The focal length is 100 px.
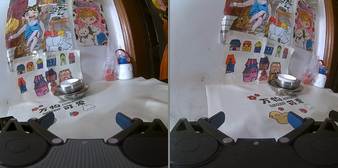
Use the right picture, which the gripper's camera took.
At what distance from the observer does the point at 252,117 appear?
232 millimetres

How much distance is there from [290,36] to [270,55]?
180 mm

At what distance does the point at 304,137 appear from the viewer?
2.13 inches

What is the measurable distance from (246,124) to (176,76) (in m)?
0.333

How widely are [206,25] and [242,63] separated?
0.756 feet

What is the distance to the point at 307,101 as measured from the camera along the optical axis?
0.350 m

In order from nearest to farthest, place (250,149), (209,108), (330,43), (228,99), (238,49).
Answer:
(250,149)
(209,108)
(228,99)
(238,49)
(330,43)

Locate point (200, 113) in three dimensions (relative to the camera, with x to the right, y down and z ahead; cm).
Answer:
(-25.3, 13.5, 39.0)

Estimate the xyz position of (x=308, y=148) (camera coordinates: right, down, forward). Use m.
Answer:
(0.034, 0.040, 0.043)

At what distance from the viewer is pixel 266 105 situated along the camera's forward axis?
297 millimetres

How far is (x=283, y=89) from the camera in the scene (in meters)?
0.362

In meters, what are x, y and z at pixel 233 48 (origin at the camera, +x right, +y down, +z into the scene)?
(-0.083, -0.145, 0.372)

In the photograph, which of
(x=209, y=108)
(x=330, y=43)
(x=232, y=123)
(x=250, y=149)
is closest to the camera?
(x=250, y=149)

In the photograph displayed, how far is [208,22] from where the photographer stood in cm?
28.6

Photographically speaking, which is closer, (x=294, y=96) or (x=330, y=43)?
(x=294, y=96)

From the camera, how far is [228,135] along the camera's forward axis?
0.544 feet

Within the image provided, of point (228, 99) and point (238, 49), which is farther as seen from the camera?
point (238, 49)

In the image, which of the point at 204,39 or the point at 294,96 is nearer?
the point at 204,39

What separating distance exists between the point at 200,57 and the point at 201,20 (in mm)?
148

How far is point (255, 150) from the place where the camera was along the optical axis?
0.048m

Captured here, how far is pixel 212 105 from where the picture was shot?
0.256 m

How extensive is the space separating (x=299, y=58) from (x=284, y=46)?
6.28 inches

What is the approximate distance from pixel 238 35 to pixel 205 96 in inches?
11.51
